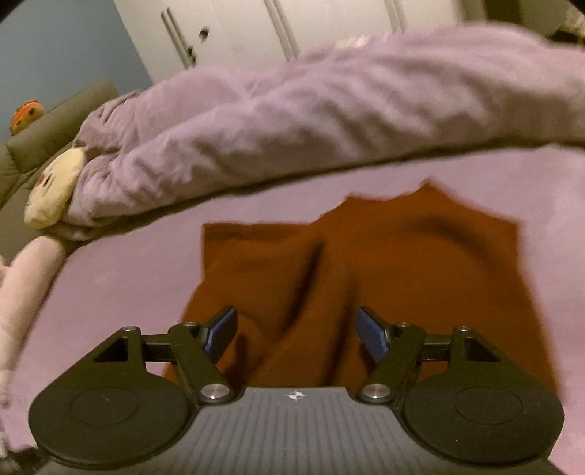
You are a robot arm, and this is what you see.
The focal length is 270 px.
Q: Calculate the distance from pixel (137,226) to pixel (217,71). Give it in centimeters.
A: 49.5 cm.
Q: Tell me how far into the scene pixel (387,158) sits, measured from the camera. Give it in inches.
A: 14.2 in.
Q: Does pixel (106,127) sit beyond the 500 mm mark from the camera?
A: Yes.
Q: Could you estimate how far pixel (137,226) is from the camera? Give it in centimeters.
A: 52.8 cm.
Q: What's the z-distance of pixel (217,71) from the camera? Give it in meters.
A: 0.648 m.
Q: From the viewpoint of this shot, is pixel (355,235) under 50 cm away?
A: Yes.
